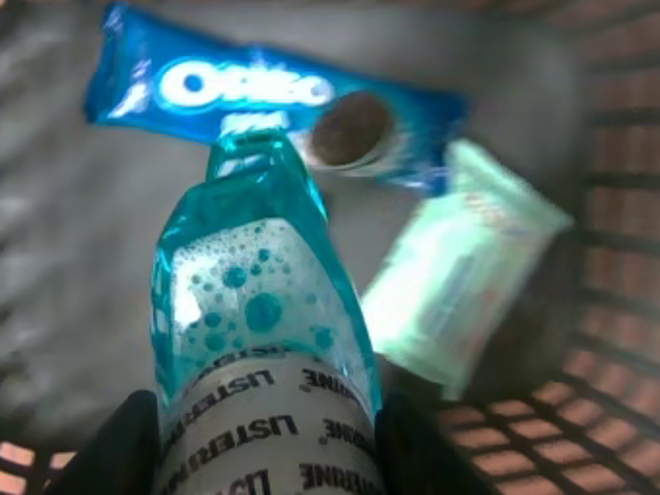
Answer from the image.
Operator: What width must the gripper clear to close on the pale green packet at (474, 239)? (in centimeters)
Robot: 7.2 centimeters
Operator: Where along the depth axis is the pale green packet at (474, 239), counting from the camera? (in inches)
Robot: 14.0 inches
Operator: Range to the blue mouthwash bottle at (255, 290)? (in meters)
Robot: 0.101 meters
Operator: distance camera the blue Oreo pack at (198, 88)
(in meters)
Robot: 0.315 meters
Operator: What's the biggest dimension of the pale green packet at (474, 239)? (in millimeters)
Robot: 129 millimeters
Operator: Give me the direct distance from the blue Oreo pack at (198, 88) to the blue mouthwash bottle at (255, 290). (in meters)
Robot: 0.227 meters
